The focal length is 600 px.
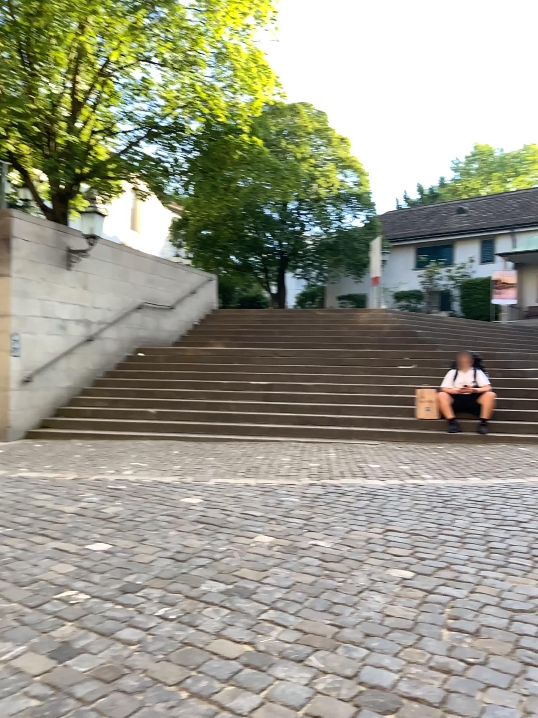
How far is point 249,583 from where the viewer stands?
3270mm

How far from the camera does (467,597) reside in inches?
119

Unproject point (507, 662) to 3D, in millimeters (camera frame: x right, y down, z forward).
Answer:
(965, 1252, 2404)

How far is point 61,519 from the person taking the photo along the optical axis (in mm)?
4727

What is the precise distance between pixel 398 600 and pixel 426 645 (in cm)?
47

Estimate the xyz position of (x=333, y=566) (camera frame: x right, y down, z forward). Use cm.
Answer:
(39, 128, 355)

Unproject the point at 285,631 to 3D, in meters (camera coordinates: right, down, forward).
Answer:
(0.08, 1.26, 2.69)

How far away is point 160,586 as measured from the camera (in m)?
3.25

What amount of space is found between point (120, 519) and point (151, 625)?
199 cm

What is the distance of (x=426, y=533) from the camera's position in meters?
4.22

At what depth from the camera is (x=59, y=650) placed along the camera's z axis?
2.57 meters

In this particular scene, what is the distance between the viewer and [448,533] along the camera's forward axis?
4.20 m

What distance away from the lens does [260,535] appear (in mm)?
4195

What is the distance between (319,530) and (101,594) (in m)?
1.72

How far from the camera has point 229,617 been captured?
9.34 ft
